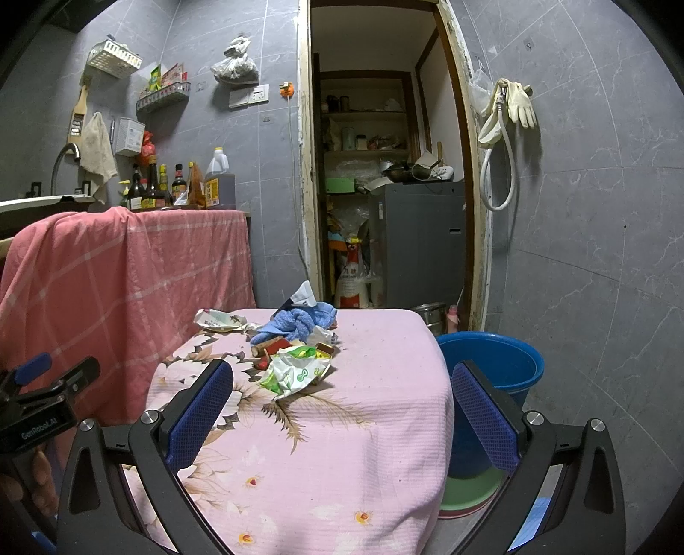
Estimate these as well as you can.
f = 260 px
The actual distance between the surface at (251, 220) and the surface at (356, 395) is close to thirty-three inches.
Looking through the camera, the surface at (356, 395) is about twelve inches away.
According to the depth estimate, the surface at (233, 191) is thirty-two inches from the camera.
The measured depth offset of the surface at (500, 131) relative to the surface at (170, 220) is eleven inches.
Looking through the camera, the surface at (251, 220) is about thirty-eight inches away.
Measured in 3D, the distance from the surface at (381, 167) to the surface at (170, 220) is seventy-eight inches.
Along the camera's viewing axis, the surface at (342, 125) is eighty inches out.
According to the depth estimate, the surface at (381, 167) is eighty-two inches from the camera.
